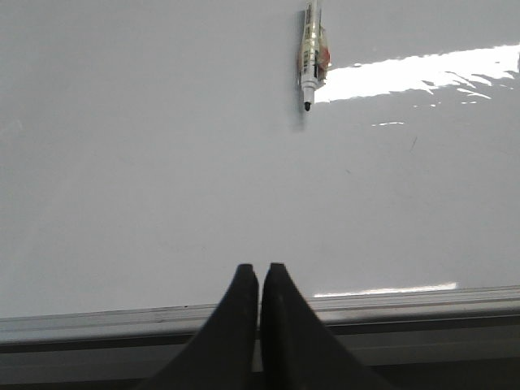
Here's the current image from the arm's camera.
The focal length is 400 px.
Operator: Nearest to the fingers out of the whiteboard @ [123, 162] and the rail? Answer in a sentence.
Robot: It's the rail that's closer.
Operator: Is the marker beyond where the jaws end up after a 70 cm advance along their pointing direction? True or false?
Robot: false
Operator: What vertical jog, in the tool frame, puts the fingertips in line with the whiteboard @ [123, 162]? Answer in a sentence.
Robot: It's 4.2 cm down.
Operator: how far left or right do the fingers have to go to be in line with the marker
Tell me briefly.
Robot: Approximately 5.0 cm to the right.
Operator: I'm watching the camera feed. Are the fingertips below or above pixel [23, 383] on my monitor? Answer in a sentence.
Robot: The fingertips appear above pixel [23, 383] in the 2D image.
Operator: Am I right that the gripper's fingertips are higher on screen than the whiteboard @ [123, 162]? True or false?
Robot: False.
